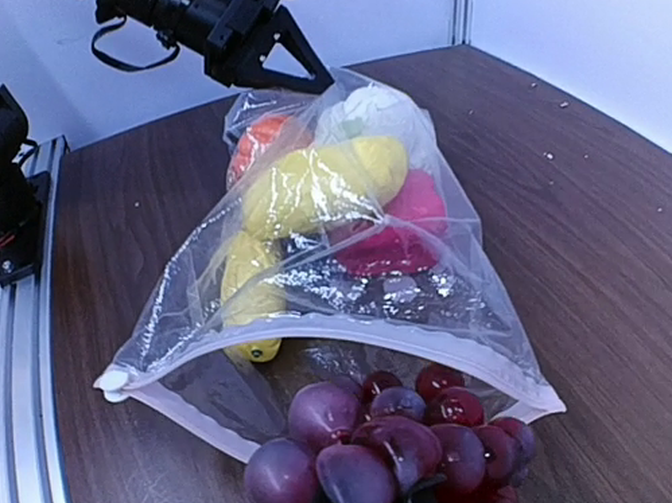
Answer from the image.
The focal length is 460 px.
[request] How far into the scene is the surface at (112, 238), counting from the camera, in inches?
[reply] Somewhere near 16.2 inches.
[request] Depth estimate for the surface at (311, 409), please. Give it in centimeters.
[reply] 10.6 centimeters.
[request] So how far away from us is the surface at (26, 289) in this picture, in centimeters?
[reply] That's 36.8 centimeters.
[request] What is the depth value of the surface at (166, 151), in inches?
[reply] Estimated at 20.7 inches.
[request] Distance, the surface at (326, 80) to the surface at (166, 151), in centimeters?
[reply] They're about 26.5 centimeters apart.
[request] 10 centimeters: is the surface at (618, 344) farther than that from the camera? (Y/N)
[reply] Y
